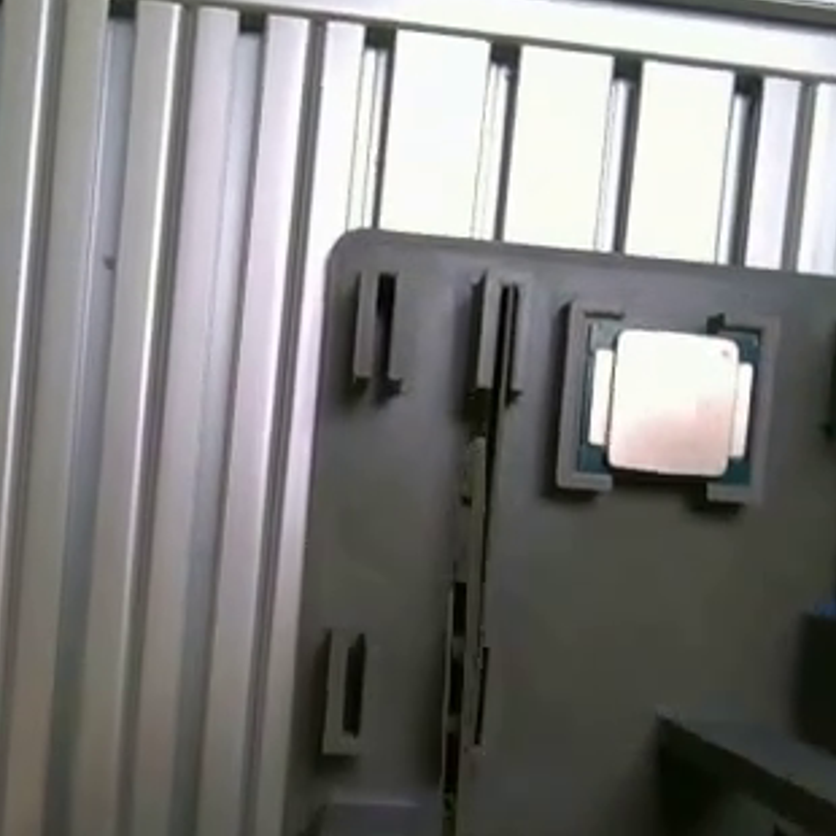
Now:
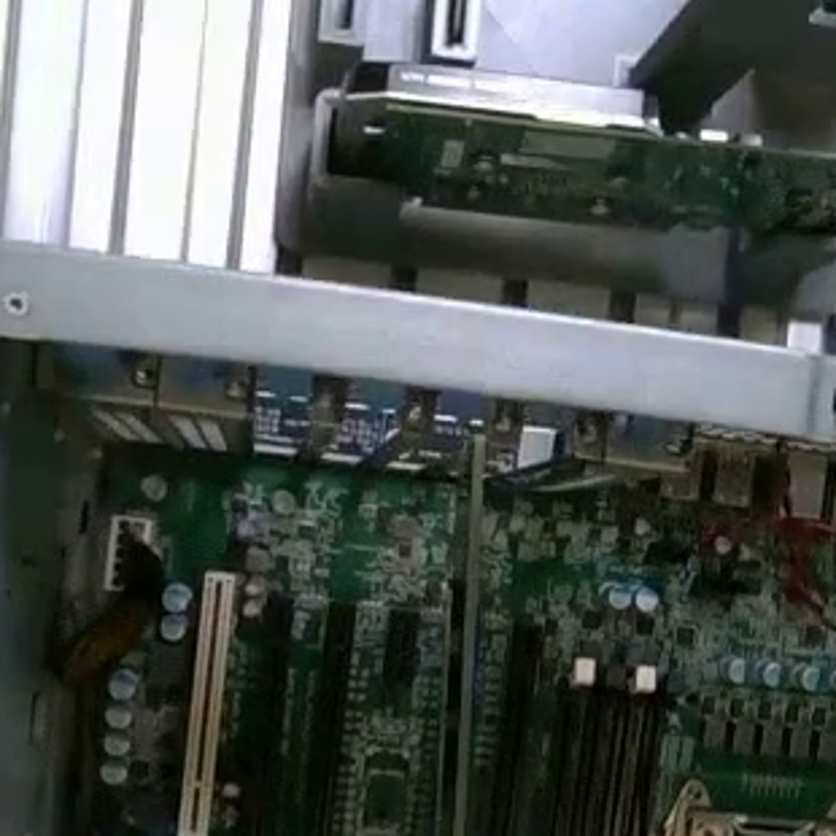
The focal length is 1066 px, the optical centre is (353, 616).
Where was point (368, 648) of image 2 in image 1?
out of view
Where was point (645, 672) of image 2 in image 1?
out of view
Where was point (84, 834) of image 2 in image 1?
out of view
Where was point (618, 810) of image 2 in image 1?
out of view
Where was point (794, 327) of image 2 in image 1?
out of view
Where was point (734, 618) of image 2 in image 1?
out of view
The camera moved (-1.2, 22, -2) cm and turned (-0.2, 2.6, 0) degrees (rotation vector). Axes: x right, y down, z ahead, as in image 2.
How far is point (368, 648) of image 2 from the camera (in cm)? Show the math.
Same point in image 1: out of view, so can't triangulate
Depth by eye ≈ 35.7 cm
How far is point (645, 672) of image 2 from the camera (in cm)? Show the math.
Same point in image 1: out of view, so can't triangulate
Depth by eye ≈ 34.8 cm
